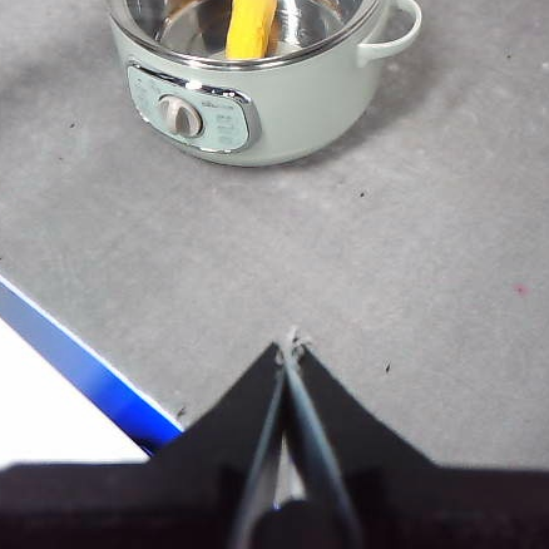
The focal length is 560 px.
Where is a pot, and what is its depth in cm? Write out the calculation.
Position in the image: (272, 109)
Edges: (119, 57), (389, 57)
Span in pixels = 389 − 119 = 270 px
True span ≈ 22.9 cm
Distance from the camera = focal length × true span / span in pixels = 560 × 22.9 / 270 = 47.5 cm
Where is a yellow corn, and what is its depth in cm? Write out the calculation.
Position in the image: (252, 4)
Edges: (232, 13), (273, 19)
Span in pixels = √((273 − 232)² + (19 − 13)²) = 41 px
True span ≈ 3.9 cm
Distance from the camera = focal length × true span / span in pixels = 560 × 3.9 / 41 = 53.3 cm
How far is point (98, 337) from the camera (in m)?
0.457
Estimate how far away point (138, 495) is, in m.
0.054
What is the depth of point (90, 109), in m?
0.577
